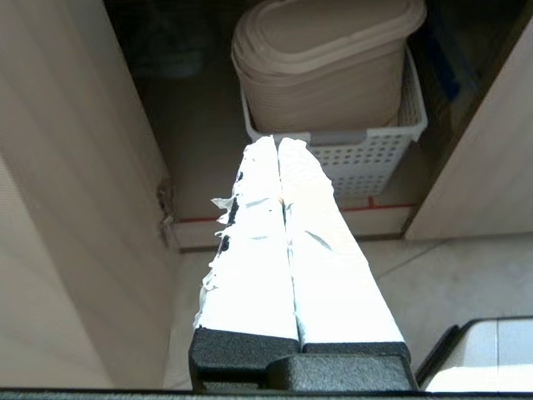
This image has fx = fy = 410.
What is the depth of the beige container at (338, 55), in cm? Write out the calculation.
Physical span ≈ 22.2 cm
Endpoints: (235, 65), (404, 50)
Apparent span = √((404 − 235)² + (65 − 50)²) = 170 px
Distance = focal length × physical span / apparent span = 410 × 22.2 / 170 = 53.5 cm
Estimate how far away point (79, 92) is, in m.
0.381
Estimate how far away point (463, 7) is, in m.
0.687
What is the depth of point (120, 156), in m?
0.476
